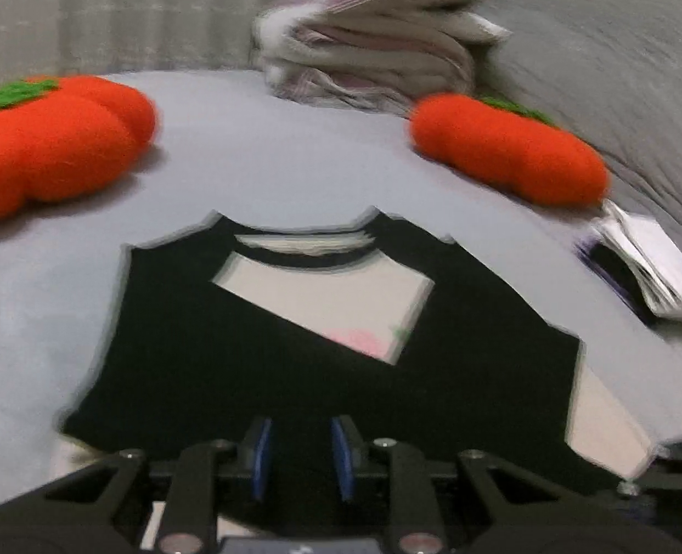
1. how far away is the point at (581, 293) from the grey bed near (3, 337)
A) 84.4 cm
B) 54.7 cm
B
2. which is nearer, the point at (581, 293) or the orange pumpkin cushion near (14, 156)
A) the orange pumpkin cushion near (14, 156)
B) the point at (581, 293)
A
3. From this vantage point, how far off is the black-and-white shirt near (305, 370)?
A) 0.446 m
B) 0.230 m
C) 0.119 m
B
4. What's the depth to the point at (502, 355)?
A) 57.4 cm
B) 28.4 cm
B
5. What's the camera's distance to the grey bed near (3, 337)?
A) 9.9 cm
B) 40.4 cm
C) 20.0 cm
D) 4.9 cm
C
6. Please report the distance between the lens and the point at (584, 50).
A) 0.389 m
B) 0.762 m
B
